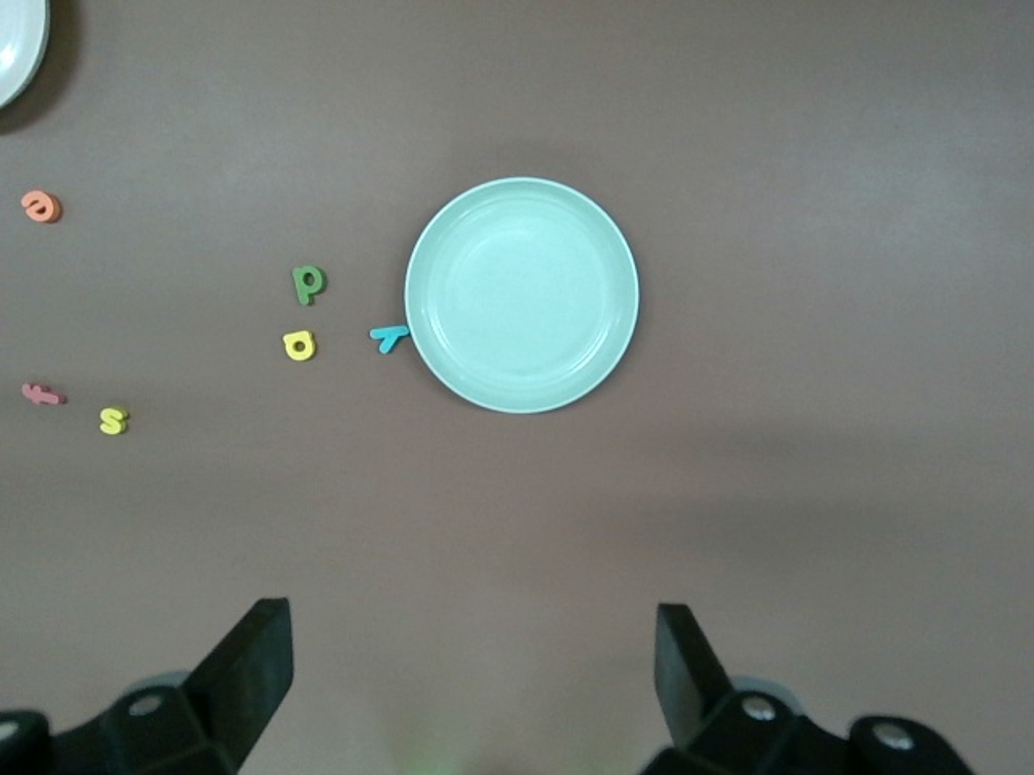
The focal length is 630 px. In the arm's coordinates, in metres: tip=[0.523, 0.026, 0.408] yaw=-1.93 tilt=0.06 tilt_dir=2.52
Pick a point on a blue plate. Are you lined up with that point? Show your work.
Blue plate: at (522, 283)
Going straight down, the gripper lands at: (510, 381)
Offset right in the picture ~ 0.010 m
Offset up in the picture ~ 0.086 m
Picture right, in the arm's axes = (cos(yaw), sin(yaw)) = (cos(-1.93), sin(-1.93)) = (-0.352, -0.936)
Picture up, in the arm's axes = (-sin(yaw), cos(yaw)) = (0.936, -0.352)
Move = offset right * picture right + offset up * picture up = 0.010 * (-0.352, -0.936) + 0.086 * (0.936, -0.352) = (0.077, -0.040) m
Target = tip + move = (0.523, 0.026) + (0.077, -0.040) = (0.600, -0.014) m
Distance to move = sqrt(0.077**2 + (-0.040)**2) = 0.087 m
Lined up (within 0.02 m)? 0.087 >= 0.02, so no
